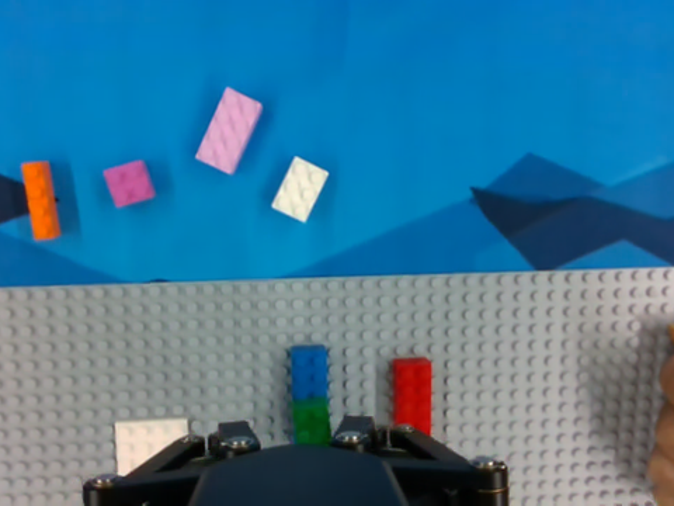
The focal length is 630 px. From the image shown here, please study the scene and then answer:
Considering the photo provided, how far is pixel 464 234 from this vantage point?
0.29 metres

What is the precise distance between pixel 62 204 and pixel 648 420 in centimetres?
29.4

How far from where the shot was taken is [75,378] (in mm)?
282

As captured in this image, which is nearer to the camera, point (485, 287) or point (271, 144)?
point (271, 144)

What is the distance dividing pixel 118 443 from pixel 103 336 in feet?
0.17

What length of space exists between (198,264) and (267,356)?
0.05m

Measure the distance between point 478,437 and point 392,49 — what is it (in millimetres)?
185

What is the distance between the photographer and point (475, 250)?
0.30 metres

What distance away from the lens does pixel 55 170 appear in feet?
0.88

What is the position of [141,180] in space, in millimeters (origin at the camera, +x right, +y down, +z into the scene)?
(-83, -31, 265)

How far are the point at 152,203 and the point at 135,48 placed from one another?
65 mm

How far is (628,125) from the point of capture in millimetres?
296

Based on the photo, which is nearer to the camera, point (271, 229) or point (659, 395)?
point (271, 229)

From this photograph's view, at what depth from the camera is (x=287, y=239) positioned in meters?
0.28

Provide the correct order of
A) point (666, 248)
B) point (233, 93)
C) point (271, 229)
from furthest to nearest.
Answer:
point (666, 248) → point (271, 229) → point (233, 93)

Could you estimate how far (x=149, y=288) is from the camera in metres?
0.28

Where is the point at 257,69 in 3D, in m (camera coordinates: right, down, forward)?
(-0.034, -0.079, 0.273)

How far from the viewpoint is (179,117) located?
0.891 ft

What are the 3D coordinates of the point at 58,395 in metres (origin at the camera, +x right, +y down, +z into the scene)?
(-0.127, 0.065, 0.282)

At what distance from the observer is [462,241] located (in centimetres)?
29.5

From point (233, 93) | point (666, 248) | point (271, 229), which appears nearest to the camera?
point (233, 93)

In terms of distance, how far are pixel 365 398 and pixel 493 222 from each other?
0.10 m
